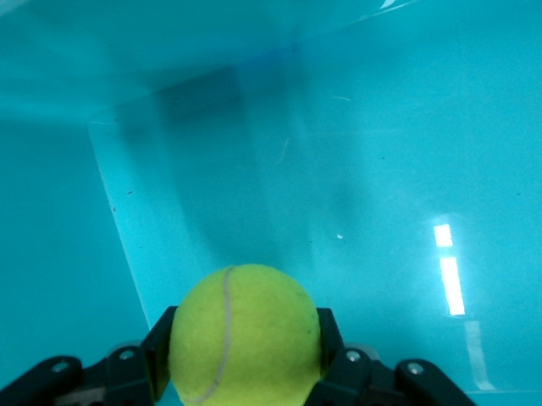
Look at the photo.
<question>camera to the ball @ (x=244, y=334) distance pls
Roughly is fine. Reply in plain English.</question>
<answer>The depth is 122 mm.</answer>
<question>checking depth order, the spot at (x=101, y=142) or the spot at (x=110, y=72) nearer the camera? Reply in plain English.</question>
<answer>The spot at (x=110, y=72) is closer.</answer>
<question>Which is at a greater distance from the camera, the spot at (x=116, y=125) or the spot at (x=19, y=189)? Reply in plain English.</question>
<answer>It would be the spot at (x=116, y=125).</answer>
